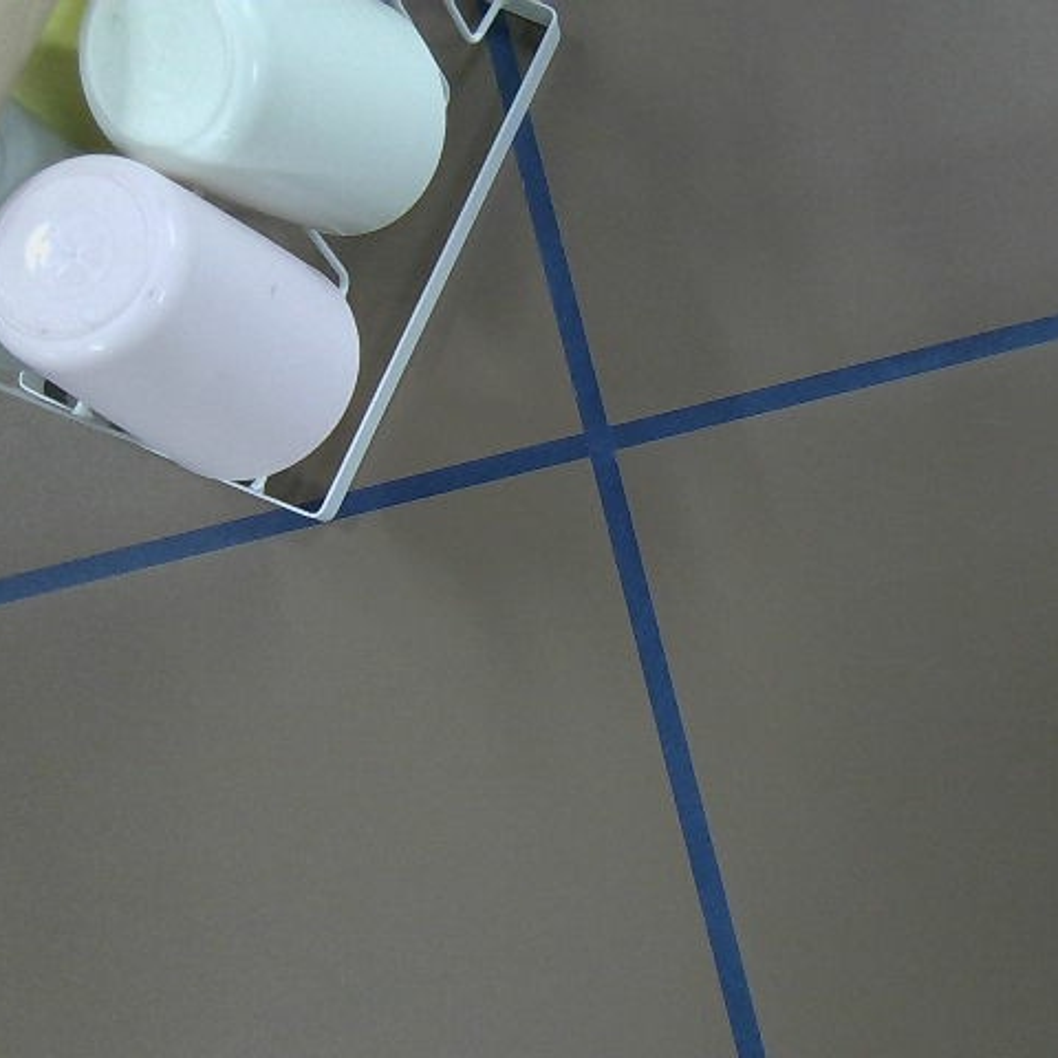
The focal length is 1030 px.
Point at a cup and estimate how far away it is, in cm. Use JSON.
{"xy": [166, 314], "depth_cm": 25.3}
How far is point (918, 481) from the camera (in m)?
0.405
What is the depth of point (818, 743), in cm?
39.5
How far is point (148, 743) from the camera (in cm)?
40.1
